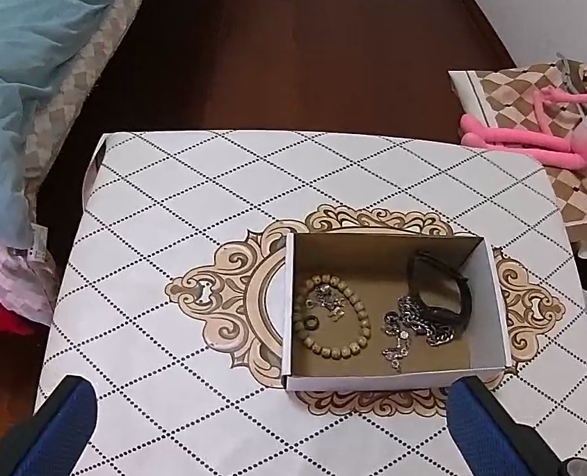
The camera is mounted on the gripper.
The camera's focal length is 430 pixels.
In this picture, how far from the camera is the spot at (x=7, y=85)? No need to be exact.
41 centimeters.
From the spot at (x=35, y=244), how far is the spot at (x=551, y=105)? No need to be exact.
105 centimeters.
Estimate the distance between the camera and the spot at (x=551, y=105). No need to be exact.
84 centimeters.
